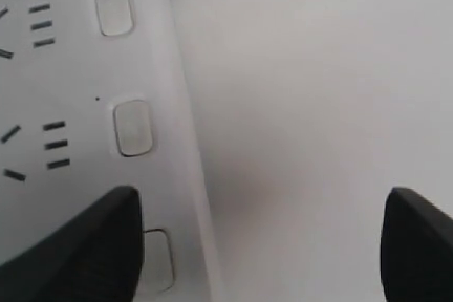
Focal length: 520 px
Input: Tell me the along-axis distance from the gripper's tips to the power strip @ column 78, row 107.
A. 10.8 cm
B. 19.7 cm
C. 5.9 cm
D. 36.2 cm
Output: C. 5.9 cm
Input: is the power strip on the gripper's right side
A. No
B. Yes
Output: A. No
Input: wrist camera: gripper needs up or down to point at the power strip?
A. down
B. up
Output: B. up
